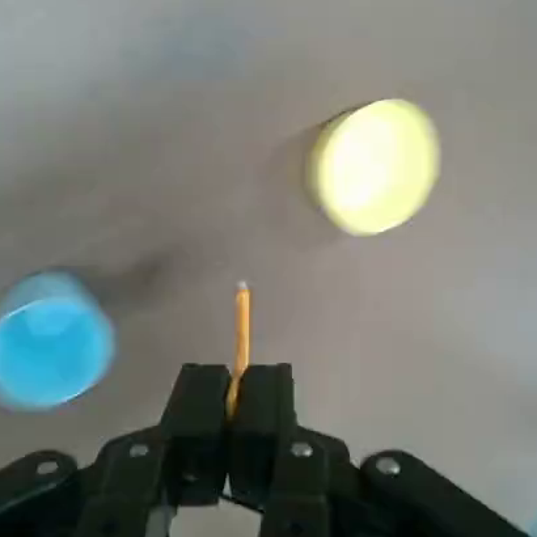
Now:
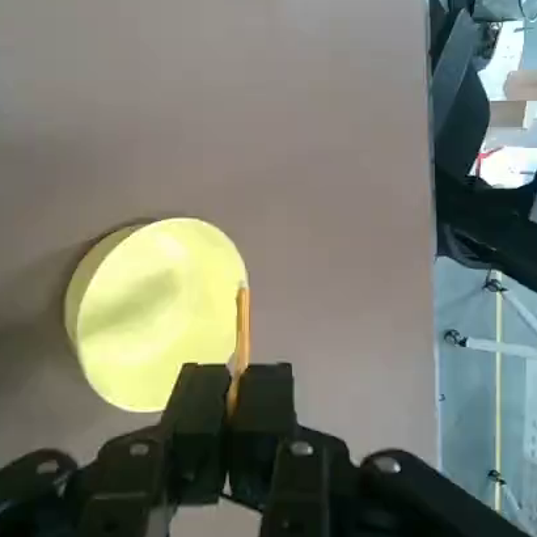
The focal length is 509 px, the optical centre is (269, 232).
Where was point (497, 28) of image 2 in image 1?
out of view
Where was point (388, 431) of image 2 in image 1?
out of view
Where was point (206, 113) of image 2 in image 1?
[403, 24]
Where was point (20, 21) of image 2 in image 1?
out of view
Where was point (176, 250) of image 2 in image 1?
[383, 127]
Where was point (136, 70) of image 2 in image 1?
out of view
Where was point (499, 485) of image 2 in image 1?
out of view
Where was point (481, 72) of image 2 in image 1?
out of view
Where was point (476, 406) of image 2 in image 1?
out of view
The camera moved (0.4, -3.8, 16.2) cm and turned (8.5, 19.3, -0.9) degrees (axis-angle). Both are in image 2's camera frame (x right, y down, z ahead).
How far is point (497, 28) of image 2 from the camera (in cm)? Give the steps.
In image 1: out of view, so can't triangulate
Depth ≈ 193.4 cm
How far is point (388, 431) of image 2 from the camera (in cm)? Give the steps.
In image 1: out of view, so can't triangulate
Depth ≈ 60.3 cm
